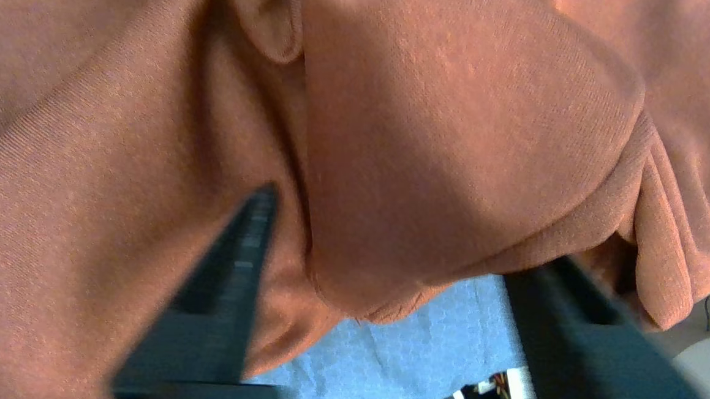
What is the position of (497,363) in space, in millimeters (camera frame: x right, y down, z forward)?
(82, 94, 226)

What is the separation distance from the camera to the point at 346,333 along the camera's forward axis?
0.17 meters

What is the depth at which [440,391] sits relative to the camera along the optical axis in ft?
0.74

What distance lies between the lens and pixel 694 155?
16.3 cm

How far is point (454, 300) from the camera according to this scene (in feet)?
0.61

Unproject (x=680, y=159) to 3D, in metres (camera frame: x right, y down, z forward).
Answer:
(0.129, -0.016, 0.159)

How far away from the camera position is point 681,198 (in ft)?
0.51

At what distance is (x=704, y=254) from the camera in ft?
0.52

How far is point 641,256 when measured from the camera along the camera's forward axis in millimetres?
153

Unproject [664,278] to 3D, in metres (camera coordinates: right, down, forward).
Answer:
(0.117, 0.030, 0.150)

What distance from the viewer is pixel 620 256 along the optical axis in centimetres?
16.3

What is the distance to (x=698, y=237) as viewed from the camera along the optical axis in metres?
0.16
